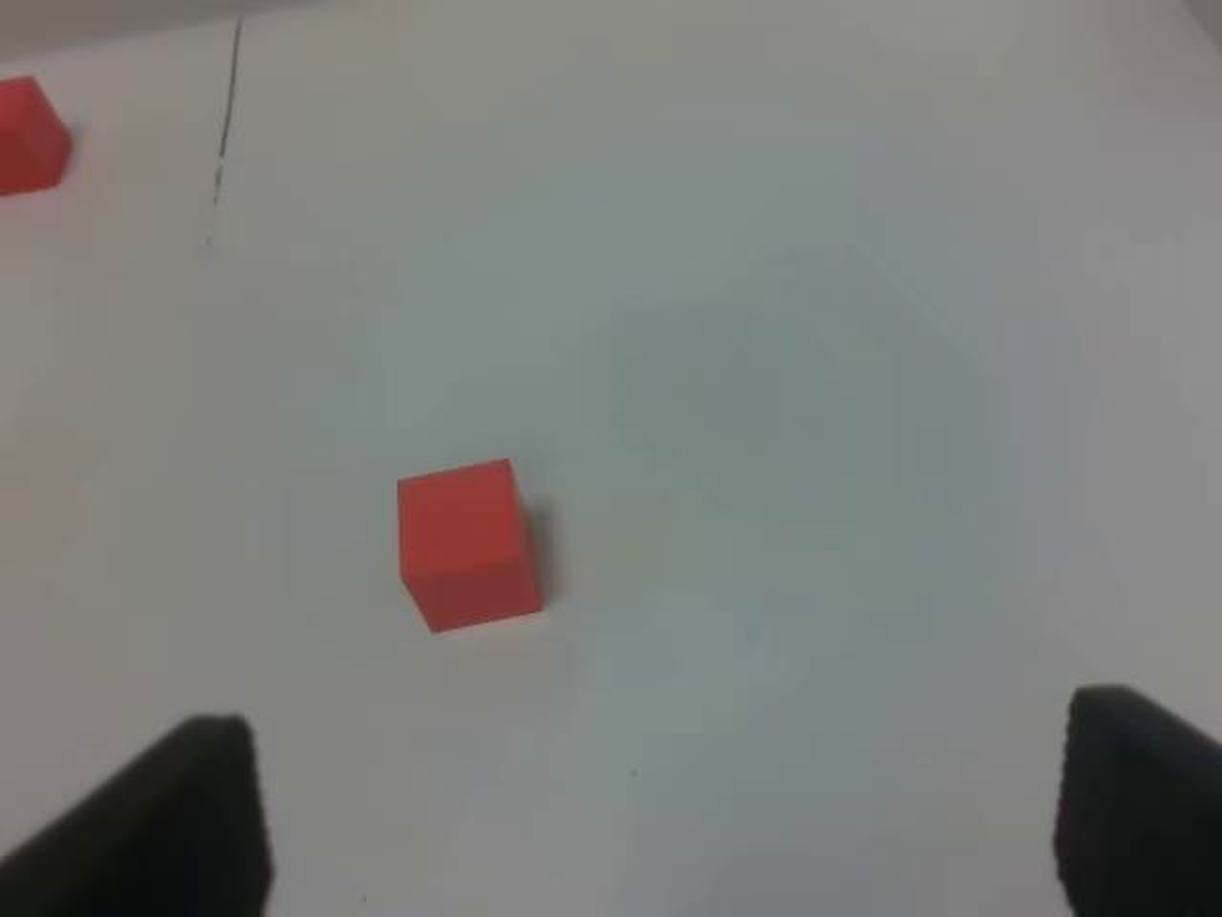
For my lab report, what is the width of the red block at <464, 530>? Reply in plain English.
Edge to edge, the red block at <464, 530> spans 0.041 m.
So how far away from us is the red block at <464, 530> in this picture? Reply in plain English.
The camera depth at the red block at <464, 530> is 0.375 m.
